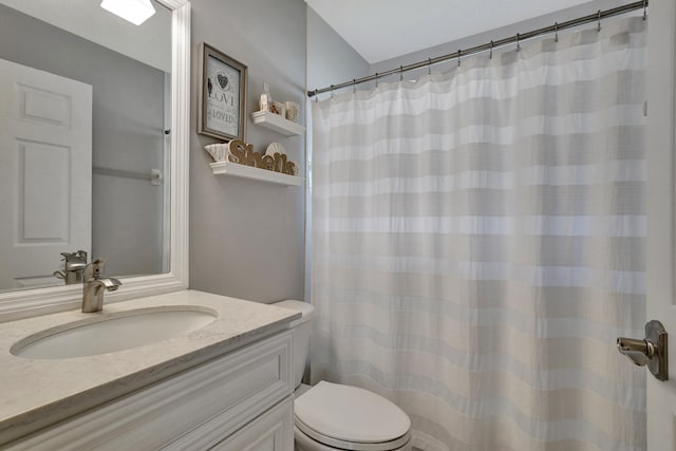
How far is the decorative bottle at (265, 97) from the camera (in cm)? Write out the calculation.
Edges: (266, 82), (262, 111)
Physical size ≈ 13.6 cm
Size in pixels = √((266 - 262)² + (111 - 82)²) = 29 px
Focal length ≈ 310 px
Distance from the camera = focal length · physical size / size in pixels = 310 · 13.6 / 29 = 145.4 cm
